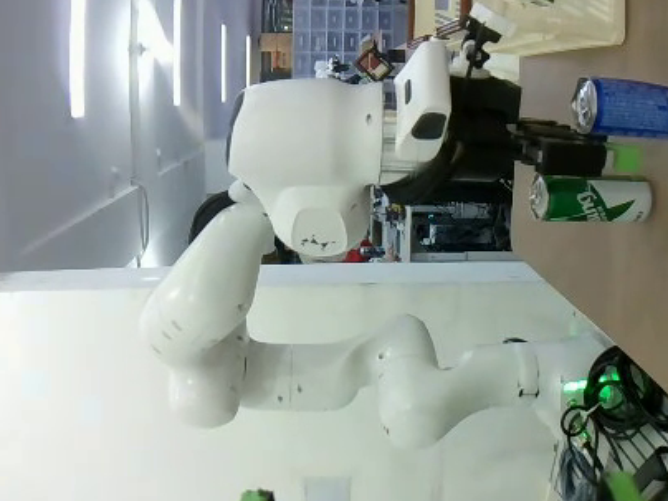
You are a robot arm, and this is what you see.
Depth check: which is nearer the camera, the spot at (533, 265) or the spot at (4, 291)?
the spot at (533, 265)
Could you work out the distance between the spot at (4, 291) and the spot at (260, 174) in metres?
1.72 m
What's the camera depth reading for the spot at (260, 174) in metres?
0.49 m
How far away from the viewer does the spot at (134, 197) sit in metres?
3.77 m
The spot at (472, 296) — depth in metres?
1.84 m
Report the depth value at the spot at (404, 124). (Unit: metres)
0.45 m
Judging from the image, how far is the spot at (134, 197) from the spot at (533, 265) in metres?
3.30 m
